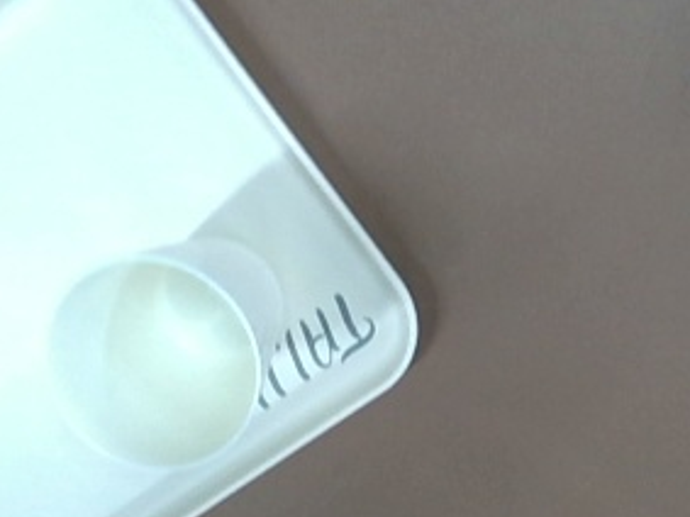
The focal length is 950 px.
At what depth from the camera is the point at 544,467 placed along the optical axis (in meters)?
0.399

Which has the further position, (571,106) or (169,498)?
(169,498)

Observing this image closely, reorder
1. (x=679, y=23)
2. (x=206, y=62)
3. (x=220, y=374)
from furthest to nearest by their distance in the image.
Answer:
1. (x=220, y=374)
2. (x=206, y=62)
3. (x=679, y=23)

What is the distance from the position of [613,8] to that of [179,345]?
0.225m

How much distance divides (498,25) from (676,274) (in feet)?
0.401

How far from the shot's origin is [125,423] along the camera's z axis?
1.180 feet

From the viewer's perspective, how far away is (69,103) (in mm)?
395

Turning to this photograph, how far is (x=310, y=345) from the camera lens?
401 millimetres

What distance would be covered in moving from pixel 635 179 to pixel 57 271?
9.62 inches

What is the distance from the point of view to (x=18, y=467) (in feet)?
1.440

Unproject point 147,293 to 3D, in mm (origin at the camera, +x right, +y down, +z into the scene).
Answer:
(-83, 15, 408)

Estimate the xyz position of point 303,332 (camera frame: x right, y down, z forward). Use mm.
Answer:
(-17, 31, 401)

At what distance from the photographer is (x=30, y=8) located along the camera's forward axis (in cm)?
38.7

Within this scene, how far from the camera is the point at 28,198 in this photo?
40.8 cm

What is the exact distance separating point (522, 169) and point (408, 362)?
0.091 metres

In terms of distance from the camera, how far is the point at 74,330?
0.376 meters

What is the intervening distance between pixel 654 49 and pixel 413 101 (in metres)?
0.095

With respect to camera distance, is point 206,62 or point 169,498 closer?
point 206,62

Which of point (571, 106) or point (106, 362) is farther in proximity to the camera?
point (106, 362)

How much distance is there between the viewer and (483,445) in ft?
1.319

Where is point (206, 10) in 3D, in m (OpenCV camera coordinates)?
(-0.054, -0.098, 0.381)

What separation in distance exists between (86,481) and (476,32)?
261 millimetres

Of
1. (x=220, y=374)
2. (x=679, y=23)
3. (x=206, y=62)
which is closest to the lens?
(x=679, y=23)
